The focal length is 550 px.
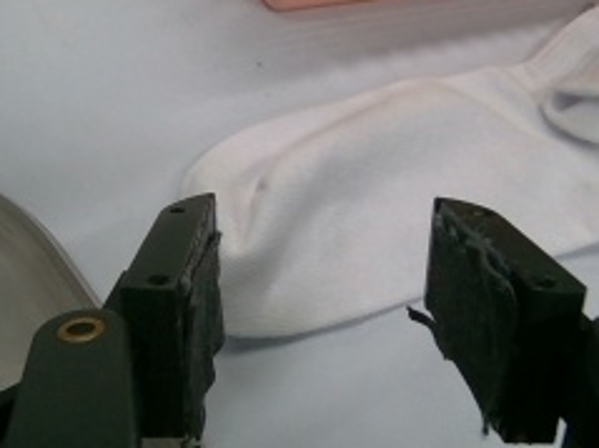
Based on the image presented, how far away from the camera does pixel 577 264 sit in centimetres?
17.7

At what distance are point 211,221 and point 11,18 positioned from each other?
0.395ft

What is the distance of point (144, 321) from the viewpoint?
71 millimetres

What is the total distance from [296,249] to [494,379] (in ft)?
0.237

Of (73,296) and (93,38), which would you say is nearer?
(73,296)

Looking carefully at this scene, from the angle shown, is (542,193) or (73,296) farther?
(542,193)

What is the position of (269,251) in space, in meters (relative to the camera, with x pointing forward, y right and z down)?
(0.131, -0.007, 0.007)

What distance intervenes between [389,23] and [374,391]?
0.510 ft

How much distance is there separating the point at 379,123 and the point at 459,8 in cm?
11.5

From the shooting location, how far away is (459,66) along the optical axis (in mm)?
222

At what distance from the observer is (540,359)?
7.3 cm

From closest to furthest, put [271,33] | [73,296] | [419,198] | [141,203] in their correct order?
[73,296] < [141,203] < [419,198] < [271,33]

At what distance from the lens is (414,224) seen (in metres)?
0.163

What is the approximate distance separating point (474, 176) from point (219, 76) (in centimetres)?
9.0

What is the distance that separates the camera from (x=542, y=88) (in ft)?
0.738

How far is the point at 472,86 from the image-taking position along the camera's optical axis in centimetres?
21.4

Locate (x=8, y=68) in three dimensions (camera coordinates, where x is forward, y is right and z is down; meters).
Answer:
(0.155, -0.085, -0.045)

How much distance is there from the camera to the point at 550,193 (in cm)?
18.8

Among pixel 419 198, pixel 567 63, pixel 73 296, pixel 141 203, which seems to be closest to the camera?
pixel 73 296

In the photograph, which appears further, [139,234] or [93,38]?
[93,38]

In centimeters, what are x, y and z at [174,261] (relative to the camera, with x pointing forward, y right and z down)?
(7.7, -1.8, 0.5)

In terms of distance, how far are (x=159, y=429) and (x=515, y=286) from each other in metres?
0.053

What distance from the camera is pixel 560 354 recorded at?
7.3cm
